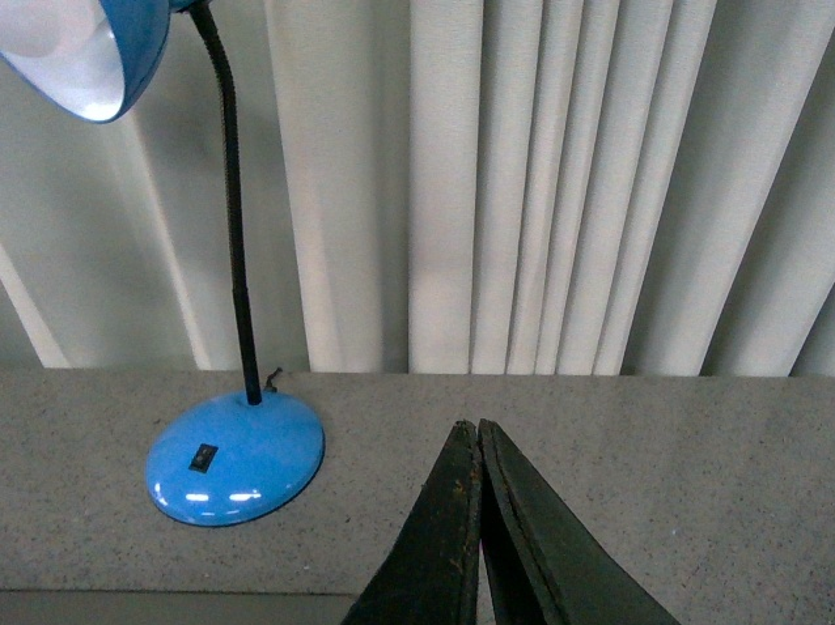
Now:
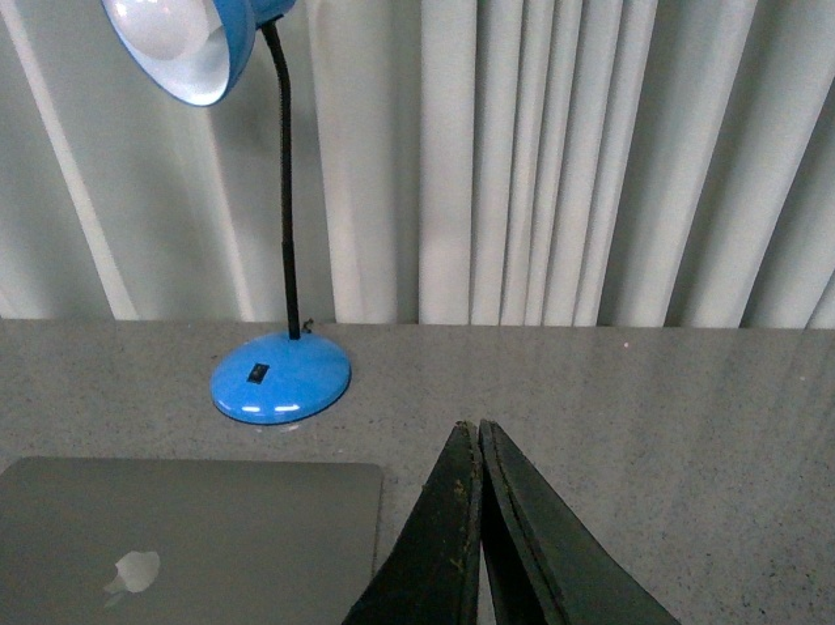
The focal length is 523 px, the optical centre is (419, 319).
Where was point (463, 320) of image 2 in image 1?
[463, 369]
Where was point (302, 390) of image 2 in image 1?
[263, 472]
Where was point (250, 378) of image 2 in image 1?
[193, 465]
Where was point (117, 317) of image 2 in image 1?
[45, 364]
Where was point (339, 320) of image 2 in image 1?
[313, 369]
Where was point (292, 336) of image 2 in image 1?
[251, 400]
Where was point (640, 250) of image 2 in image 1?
[676, 286]
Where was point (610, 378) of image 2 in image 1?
[644, 451]
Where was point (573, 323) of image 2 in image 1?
[593, 371]
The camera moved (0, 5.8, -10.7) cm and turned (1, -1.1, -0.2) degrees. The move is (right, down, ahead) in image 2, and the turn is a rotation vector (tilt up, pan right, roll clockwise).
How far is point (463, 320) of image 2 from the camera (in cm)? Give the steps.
Same point in image 1: (463, 369)
Lens distortion: small
With the camera's turn undone = (463, 369) rotated by (-1, 1.1, 0.2) degrees = (473, 378)
Shift in y = 378 - 320 = 58 px
Pixels from centre = 378 - 319 = 59 px
Depth = (focal length · move down - pixels from centre · move ahead) / shift = (523 · 5.8 - 59 · (-10.7)) / 58 = (3033.4 - (-631.3)) / 58 = 3664.7 / 58 = 63.2 cm
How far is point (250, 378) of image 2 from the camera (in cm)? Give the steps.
Same point in image 1: (193, 465)
Lens distortion: small
With the camera's turn undone = (193, 465) rotated by (-1, 1.1, 0.2) degrees = (203, 473)
Shift in y = 473 - 378 = 95 px
Pixels from centre = 473 - 319 = 154 px
Depth = (focal length · move down - pixels from centre · move ahead) / shift = (523 · 5.8 - 154 · (-10.7)) / 95 = (3033.4 - (-1647.8)) / 95 = 4681.2 / 95 = 49.3 cm
